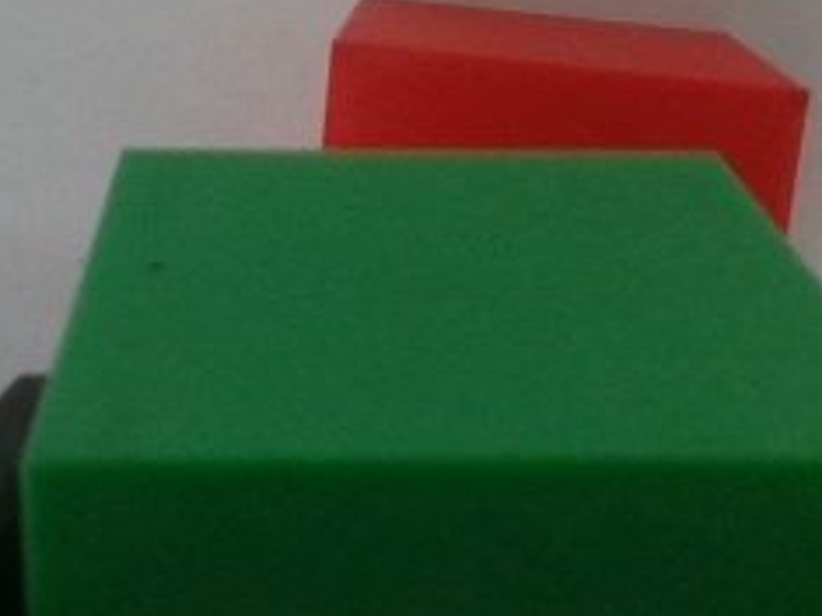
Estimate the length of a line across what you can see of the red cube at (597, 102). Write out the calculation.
Real size ≈ 5.1 cm
Opposite edges: (329, 55), (801, 139)
Size in pixels = √((801 - 329)² + (139 - 55)²) = 479 px
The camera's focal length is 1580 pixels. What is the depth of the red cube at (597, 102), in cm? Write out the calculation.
Depth = focal length · real size / size in pixels = 1580 · 5.1 / 479 = 16.8 cm
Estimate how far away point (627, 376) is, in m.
0.106
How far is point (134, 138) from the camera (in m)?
0.220
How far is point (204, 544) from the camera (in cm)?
9.2
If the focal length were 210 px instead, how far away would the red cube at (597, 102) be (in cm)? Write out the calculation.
Depth = focal length · real size / size in pixels = 210 · 5.1 / 479 = 2.2 cm
